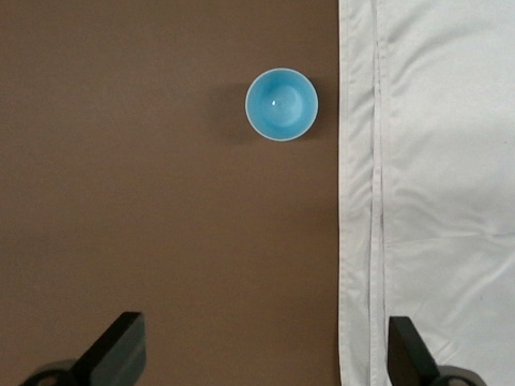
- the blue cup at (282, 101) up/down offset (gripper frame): 5 inches up
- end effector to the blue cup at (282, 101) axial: 14 inches
